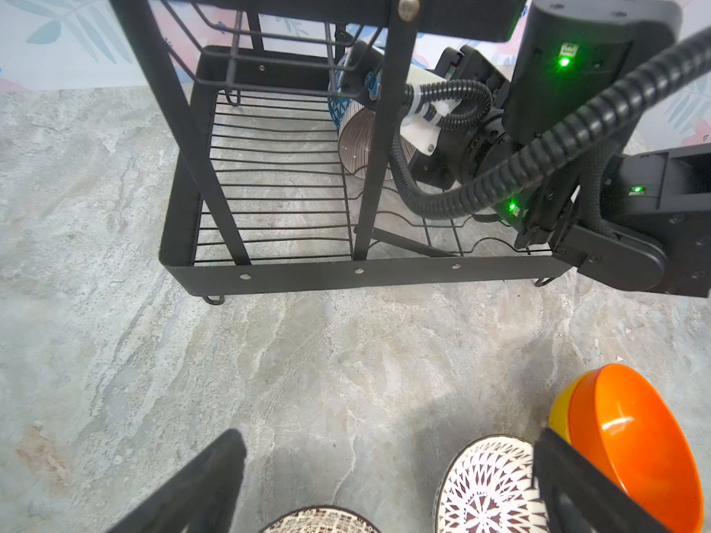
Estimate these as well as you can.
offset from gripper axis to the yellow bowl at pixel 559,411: 6.0 in to the right; 5.2 in down
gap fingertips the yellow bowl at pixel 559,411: 9.3 in
